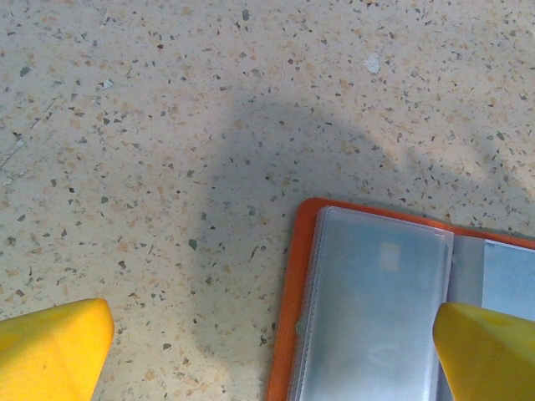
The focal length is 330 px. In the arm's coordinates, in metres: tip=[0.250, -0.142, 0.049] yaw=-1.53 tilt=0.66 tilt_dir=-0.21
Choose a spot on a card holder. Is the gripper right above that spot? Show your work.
Card holder: pixel (376, 309)
Going straight down, the gripper lands at: (253, 299)
Error right in the picture ≈ 0.045 m
Error up in the picture ≈ -0.003 m
Picture right, in the arm's axes = (cos(yaw), sin(yaw)) = (cos(-1.53), sin(-1.53)) = (0.041, -0.999)
Picture up, in the arm's axes = (-sin(yaw), cos(yaw)) = (0.999, 0.041)
Move = error right × picture right + error up × picture up = 0.045 × (0.041, -0.999) + (-0.003) × (0.999, 0.041) = (-0.001, -0.045) m
Target = tip + move = (0.250, -0.142) + (-0.001, -0.045) = (0.249, -0.187) m
Length of the move = √((-0.001)² + (-0.045)²) = 0.045 m
Lined up (within 0.02 m)? 0.045 ≥ 0.02, so no
